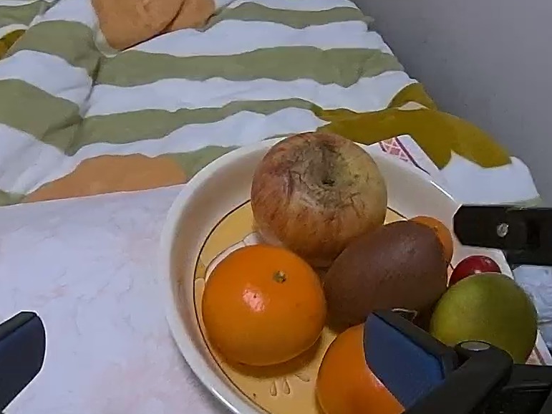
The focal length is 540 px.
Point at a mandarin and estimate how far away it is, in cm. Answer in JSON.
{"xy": [262, 303], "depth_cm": 23.1}
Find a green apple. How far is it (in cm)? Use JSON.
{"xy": [485, 306], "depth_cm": 21.6}
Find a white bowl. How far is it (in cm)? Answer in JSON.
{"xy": [214, 193], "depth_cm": 30.2}
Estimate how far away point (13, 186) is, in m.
0.551
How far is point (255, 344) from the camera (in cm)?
23.0
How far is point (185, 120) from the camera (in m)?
0.659
